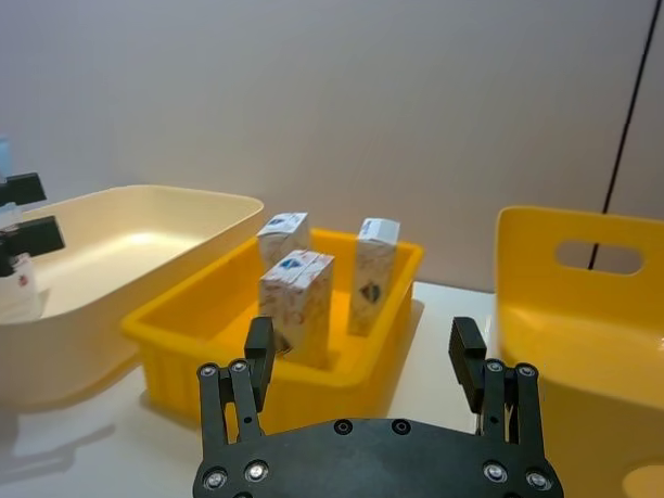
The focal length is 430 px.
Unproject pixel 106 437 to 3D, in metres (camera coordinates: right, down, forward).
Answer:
(-0.156, 0.131, 0.295)

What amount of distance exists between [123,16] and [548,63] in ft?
1.69

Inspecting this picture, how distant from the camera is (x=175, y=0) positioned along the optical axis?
0.52m

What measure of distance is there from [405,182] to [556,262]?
0.18 m

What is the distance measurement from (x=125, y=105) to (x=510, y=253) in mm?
542

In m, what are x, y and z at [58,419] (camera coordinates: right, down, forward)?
(-0.198, 0.123, 0.309)

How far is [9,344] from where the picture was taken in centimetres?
28.8

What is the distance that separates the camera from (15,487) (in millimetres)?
260

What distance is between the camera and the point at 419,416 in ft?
1.06

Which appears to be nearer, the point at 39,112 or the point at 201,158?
the point at 201,158

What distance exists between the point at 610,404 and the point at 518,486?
9.0 cm

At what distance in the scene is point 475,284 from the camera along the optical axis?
0.51 metres

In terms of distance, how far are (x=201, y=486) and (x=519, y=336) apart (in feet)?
1.28

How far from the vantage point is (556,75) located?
0.41 m

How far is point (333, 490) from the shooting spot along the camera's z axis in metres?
0.10

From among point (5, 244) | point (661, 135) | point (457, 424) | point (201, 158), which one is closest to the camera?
point (5, 244)

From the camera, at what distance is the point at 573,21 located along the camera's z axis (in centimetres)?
39.0

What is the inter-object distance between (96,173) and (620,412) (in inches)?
28.26

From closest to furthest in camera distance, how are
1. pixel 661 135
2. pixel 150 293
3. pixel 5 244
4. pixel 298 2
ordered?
pixel 5 244 < pixel 150 293 < pixel 661 135 < pixel 298 2

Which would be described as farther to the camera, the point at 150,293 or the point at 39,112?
the point at 39,112

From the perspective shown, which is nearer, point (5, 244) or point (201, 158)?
point (5, 244)

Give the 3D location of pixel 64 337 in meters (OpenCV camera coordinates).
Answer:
(-0.189, 0.063, 0.301)

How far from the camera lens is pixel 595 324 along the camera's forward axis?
1.422ft
